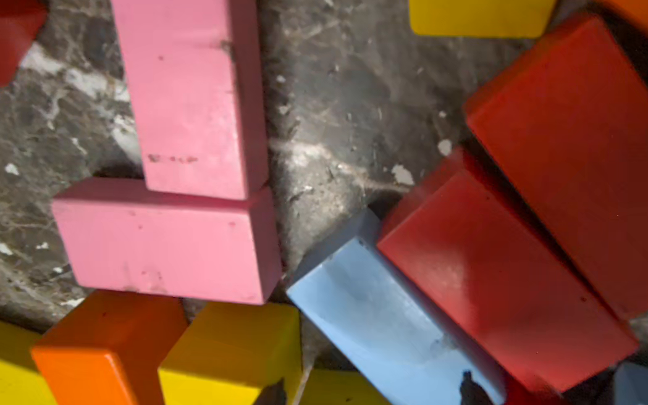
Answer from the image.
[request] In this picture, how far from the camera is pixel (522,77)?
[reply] About 7.5 centimetres
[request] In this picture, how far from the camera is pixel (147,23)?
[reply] About 9.3 centimetres
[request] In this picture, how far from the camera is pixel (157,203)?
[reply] About 11.8 centimetres
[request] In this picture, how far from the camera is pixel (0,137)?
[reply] About 14.3 centimetres
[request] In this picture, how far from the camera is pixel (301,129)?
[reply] About 10.9 centimetres
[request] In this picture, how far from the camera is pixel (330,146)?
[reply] About 10.9 centimetres
